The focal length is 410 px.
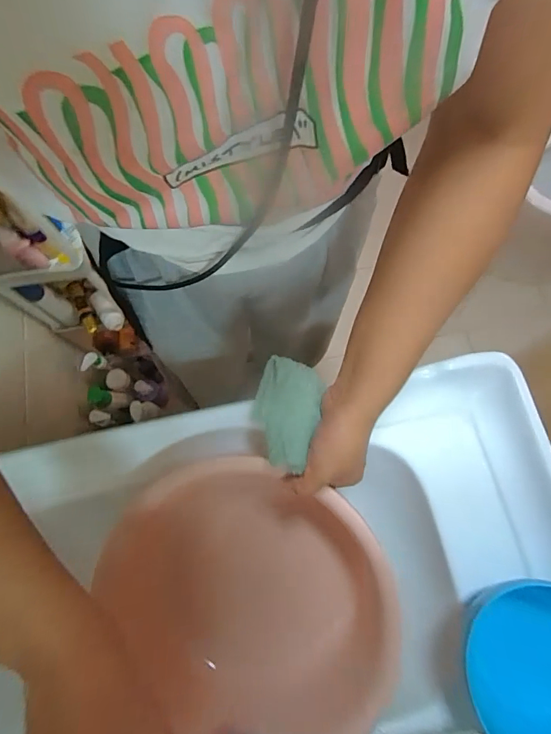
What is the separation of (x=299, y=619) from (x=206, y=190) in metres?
0.461

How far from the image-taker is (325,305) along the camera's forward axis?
0.601m

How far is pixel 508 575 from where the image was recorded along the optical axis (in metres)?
0.465

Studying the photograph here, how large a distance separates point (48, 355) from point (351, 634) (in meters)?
0.906

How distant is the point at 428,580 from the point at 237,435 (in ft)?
0.903

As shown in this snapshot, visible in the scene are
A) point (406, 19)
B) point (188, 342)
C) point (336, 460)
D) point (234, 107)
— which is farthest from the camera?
point (188, 342)

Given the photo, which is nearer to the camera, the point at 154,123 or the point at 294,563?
the point at 154,123

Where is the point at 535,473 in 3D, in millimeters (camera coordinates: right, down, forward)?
(288, 117, 457)

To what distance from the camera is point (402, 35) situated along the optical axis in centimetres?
17.3

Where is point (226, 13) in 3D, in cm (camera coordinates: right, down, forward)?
(-1.9, -13.9, 15.8)

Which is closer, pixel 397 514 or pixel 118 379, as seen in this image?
pixel 397 514

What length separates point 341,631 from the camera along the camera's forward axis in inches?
17.91

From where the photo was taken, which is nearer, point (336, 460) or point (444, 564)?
point (336, 460)

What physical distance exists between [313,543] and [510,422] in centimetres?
27.8

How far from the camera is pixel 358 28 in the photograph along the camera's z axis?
0.572ft

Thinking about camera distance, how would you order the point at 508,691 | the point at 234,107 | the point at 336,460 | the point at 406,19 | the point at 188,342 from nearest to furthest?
the point at 406,19 → the point at 234,107 → the point at 336,460 → the point at 508,691 → the point at 188,342

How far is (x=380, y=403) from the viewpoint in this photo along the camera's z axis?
356mm

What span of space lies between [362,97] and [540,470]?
0.433 meters

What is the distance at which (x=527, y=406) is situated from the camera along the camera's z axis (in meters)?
0.471

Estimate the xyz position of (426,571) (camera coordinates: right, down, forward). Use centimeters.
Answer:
(17.4, 23.6, 48.0)

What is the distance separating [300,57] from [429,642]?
0.544 metres

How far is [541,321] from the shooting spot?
1.481 m

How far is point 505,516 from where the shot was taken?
1.560 ft
